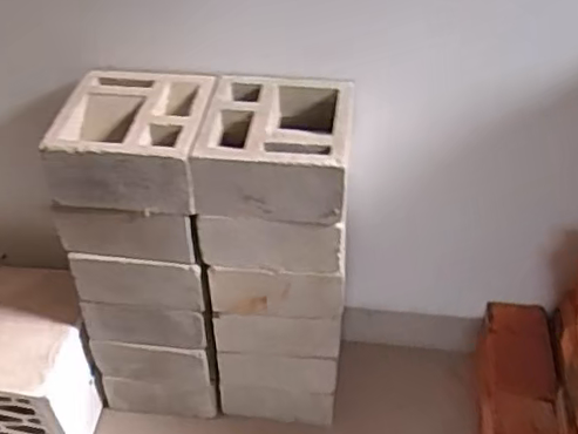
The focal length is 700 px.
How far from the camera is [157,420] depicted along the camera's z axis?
1222 mm

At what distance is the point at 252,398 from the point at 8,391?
39.1cm

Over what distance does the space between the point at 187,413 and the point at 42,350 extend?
0.280m

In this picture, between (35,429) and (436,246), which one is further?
(436,246)

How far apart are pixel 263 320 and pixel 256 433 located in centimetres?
26.9

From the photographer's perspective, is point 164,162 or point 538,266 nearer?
point 164,162

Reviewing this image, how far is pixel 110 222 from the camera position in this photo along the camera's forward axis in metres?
0.951

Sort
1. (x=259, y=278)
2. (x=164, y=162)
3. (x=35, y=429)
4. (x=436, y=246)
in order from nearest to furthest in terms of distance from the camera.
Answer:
(x=164, y=162) → (x=259, y=278) → (x=35, y=429) → (x=436, y=246)

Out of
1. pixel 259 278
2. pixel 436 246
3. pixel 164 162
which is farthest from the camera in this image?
pixel 436 246

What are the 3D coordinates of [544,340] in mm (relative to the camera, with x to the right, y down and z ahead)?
(429, 208, 1189)

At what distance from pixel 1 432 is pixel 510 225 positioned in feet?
2.976

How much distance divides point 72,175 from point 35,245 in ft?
1.180

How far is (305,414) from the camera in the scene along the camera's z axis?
1.200 meters

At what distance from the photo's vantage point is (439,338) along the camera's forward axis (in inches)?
51.12

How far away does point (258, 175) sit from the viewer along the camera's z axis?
87.1cm

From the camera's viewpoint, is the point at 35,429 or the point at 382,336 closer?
the point at 35,429

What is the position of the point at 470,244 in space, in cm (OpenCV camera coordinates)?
(31.9, 4.8, 123.9)

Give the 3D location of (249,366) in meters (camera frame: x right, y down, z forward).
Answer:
(-0.065, 0.242, 1.133)

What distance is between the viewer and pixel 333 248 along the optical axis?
93.9 centimetres

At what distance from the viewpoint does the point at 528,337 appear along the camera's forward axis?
1.194 m

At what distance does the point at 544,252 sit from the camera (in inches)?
46.59

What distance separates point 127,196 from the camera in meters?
0.915

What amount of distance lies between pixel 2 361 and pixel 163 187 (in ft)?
1.349
